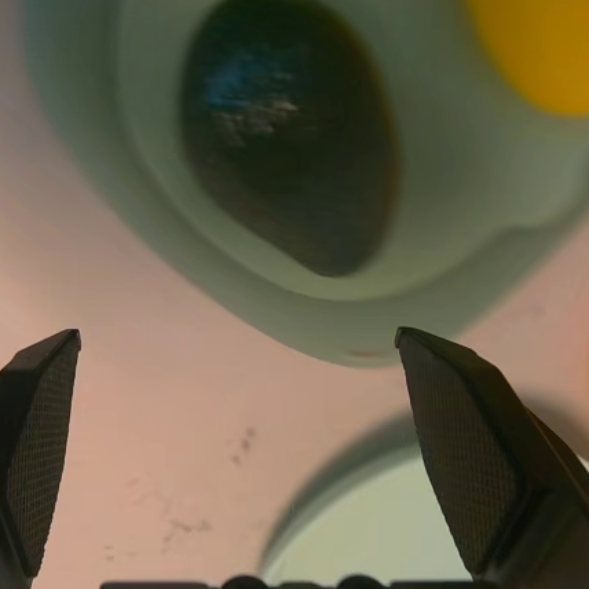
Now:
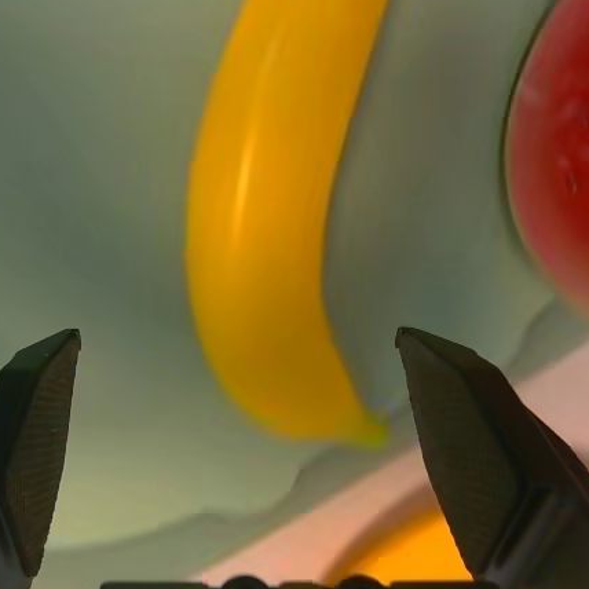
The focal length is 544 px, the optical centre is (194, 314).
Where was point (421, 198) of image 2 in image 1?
out of view
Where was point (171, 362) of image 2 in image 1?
[453, 109]
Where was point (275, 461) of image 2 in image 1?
[565, 179]
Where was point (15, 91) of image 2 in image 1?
out of view
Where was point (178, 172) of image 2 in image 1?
out of view
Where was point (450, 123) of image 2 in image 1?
out of view
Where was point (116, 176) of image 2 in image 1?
out of view
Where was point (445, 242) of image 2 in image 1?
out of view
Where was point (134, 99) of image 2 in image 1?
out of view
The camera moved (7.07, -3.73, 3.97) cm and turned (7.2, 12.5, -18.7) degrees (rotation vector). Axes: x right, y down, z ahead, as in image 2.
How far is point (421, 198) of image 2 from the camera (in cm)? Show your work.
Same point in image 1: out of view, so can't triangulate
Depth by eye: about 17.5 cm
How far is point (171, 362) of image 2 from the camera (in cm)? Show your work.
Same point in image 1: (453, 109)
Lens distortion: small
With the camera's turn undone = (453, 109) rotated by (-7.2, -12.5, 18.7) degrees = (351, 261)
Parallax in x = 351 - 171 = 180 px
Pixels from centre = 351 - 194 = 157 px
Depth = (focal length * move right - pixels from centre * move ahead) / parallax = (544 * 7.07 - 157 * 3.97) / 180 = (3846.08 - 623.29) / 180 = 3222.79 / 180 = 17.9 cm
